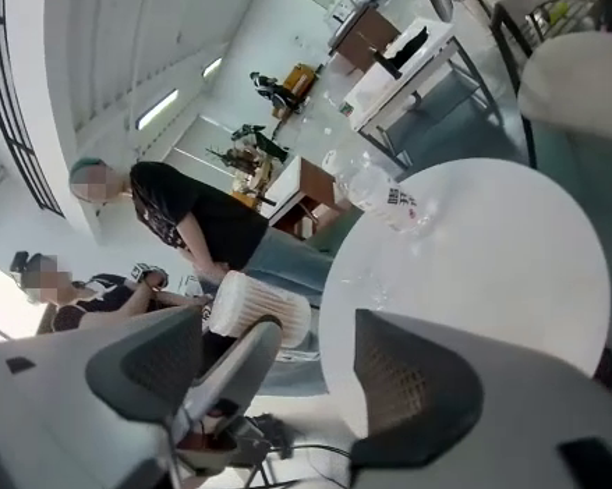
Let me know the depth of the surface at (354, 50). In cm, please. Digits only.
208.6
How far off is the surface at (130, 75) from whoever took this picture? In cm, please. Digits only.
154.3
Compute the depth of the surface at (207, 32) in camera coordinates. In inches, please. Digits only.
102.2
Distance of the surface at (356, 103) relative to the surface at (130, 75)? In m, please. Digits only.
2.816
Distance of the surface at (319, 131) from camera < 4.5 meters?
Yes
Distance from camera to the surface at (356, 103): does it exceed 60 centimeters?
Yes
